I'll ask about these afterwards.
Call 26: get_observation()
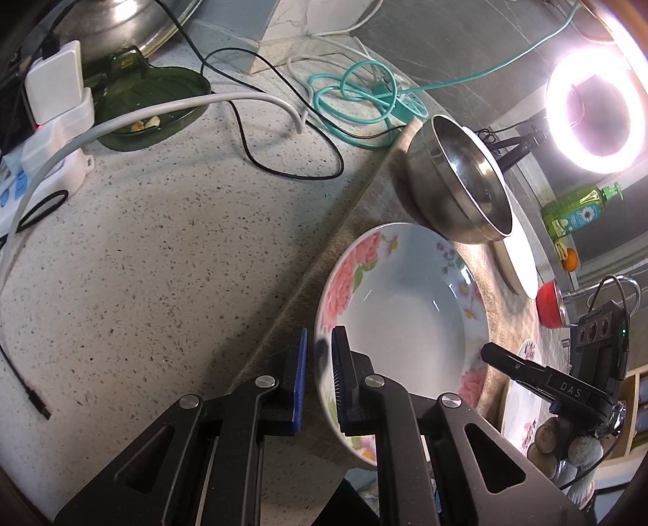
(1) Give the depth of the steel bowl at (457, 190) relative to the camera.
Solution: ~16.7 cm
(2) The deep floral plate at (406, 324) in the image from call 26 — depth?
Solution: ~18.2 cm
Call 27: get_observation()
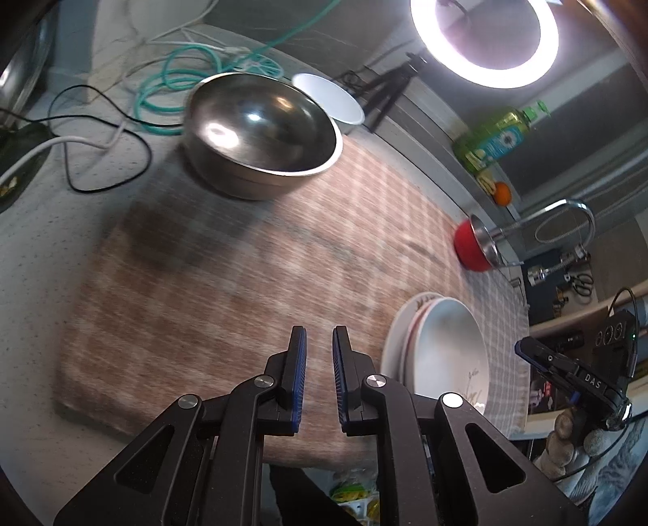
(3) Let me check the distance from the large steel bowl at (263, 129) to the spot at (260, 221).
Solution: ~9.6 cm
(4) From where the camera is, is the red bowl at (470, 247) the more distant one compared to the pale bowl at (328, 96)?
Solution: yes
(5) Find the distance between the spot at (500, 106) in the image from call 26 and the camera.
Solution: ~32.8 cm
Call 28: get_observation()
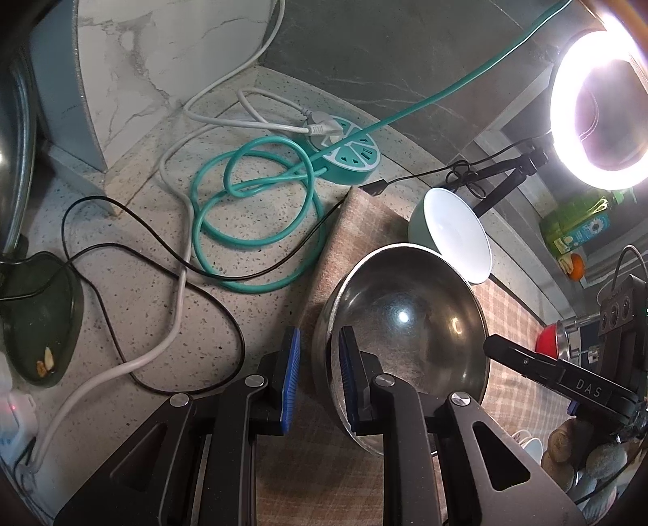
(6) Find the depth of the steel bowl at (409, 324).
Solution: ~18.6 cm
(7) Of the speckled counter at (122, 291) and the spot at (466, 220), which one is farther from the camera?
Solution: the spot at (466, 220)
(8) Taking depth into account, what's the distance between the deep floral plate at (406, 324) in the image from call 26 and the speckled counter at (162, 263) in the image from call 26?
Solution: ~18.5 cm
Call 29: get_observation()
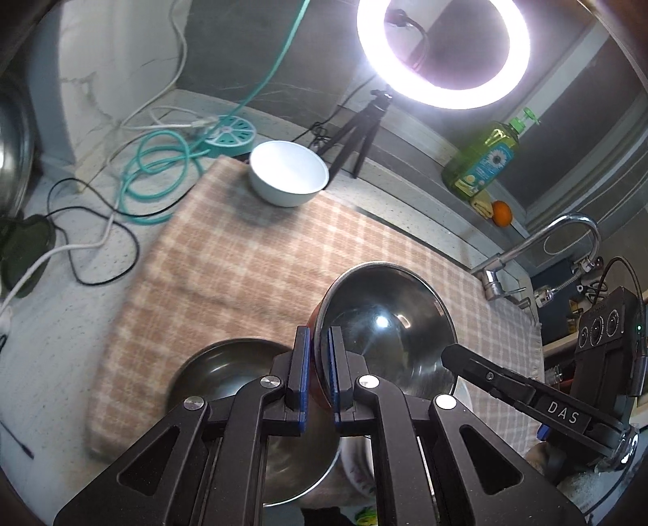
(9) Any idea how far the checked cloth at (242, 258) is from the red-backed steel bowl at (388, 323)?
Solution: ~18.9 cm
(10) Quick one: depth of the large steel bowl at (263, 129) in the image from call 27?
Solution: ~22.0 cm
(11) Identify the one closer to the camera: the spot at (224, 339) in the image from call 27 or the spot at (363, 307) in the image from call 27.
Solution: the spot at (224, 339) in the image from call 27
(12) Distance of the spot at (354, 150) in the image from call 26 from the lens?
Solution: ~27.3 cm
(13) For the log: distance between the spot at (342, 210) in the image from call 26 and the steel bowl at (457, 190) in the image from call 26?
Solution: ~10.9 cm
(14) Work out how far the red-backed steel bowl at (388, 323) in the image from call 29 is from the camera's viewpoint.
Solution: ~17.8 cm
